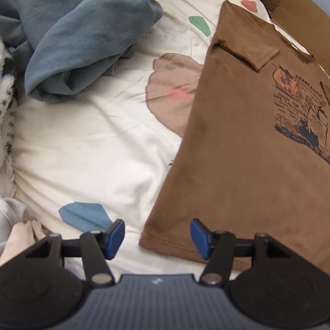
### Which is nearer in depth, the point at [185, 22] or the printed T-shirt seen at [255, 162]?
The printed T-shirt seen at [255, 162]

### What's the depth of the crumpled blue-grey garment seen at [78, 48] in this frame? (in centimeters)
17.1 cm

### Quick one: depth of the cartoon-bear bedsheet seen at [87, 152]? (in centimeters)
22.0 cm

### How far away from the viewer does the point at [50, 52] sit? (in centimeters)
15.8 cm

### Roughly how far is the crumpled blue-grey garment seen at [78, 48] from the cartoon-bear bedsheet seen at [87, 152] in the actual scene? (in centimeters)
13.5 cm

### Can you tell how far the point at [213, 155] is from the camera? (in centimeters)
24.7 cm

